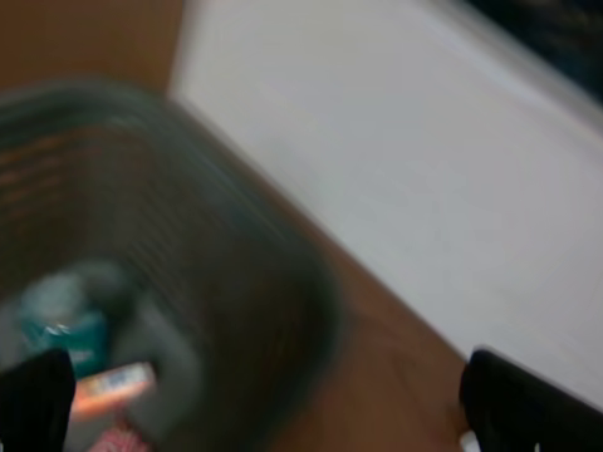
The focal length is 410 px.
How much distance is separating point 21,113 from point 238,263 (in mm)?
205

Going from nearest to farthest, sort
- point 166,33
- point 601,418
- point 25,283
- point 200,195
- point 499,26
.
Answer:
point 601,418, point 200,195, point 25,283, point 499,26, point 166,33

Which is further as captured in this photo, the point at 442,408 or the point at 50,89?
the point at 442,408

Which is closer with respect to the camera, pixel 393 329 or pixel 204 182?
pixel 204 182

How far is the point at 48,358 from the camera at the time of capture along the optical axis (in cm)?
8.1

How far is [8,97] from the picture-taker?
10.47 inches

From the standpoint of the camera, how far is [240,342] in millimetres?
418

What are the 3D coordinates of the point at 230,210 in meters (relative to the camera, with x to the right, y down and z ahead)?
(-0.059, -0.013, 0.335)

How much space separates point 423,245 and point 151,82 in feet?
1.778

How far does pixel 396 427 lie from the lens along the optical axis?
1.890 feet

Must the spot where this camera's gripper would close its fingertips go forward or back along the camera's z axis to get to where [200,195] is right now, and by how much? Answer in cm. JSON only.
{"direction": "forward", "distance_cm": 25.1}

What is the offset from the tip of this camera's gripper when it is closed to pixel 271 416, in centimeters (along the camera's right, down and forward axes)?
(-1.1, 9.3, 17.5)

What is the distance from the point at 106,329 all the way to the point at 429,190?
45.6 cm

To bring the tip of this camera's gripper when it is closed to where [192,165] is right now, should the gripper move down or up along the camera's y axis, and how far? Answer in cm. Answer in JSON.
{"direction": "up", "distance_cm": 8.5}

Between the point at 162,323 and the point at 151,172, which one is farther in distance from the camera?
the point at 162,323

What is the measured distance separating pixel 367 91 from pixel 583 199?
0.286m

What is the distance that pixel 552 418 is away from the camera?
69 millimetres

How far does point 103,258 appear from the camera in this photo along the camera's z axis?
0.479 metres

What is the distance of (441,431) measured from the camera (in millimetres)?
602

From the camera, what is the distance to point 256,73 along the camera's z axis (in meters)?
0.640

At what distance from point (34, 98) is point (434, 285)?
585mm

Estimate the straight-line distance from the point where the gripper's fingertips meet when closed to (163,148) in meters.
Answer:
0.286

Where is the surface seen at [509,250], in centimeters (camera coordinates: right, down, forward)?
(27.5, 3.3, 56.6)

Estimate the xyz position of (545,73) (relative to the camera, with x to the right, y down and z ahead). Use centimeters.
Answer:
(26.9, -16.9, 47.3)

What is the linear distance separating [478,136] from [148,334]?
465 millimetres

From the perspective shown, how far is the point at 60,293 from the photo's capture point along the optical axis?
1.492 ft

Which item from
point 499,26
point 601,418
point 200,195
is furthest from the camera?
point 499,26
